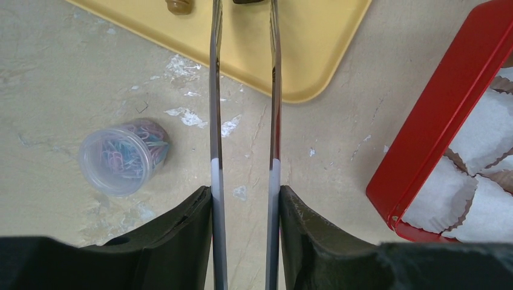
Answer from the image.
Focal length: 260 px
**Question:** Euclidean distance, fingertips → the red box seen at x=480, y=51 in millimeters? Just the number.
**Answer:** 196

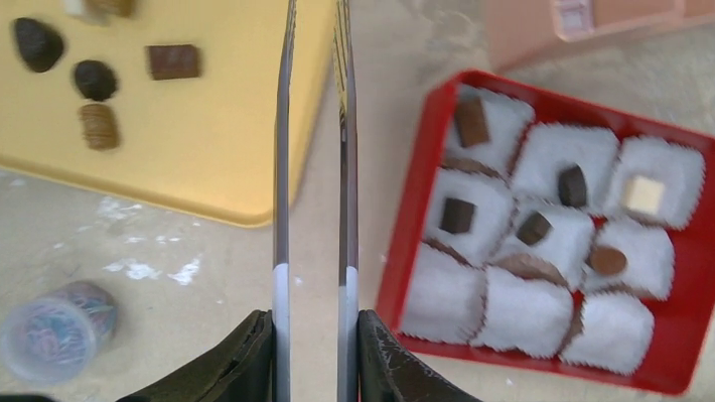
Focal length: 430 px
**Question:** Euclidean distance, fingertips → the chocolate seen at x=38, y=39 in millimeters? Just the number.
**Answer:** 290

